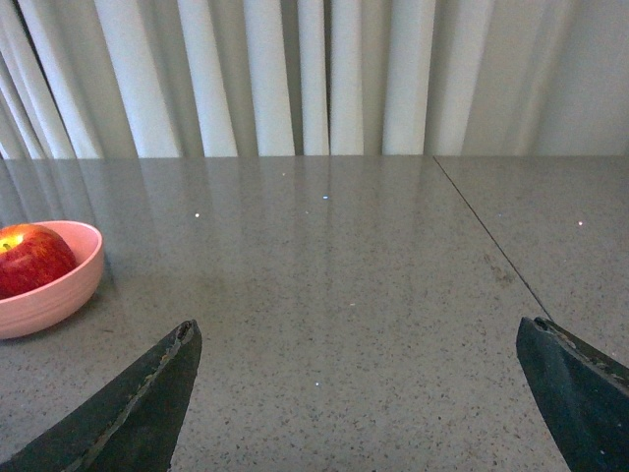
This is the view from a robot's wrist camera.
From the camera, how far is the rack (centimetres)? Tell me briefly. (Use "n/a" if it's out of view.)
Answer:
n/a
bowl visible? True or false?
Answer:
True.
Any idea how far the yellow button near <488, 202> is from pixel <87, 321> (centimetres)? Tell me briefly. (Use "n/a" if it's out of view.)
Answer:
n/a
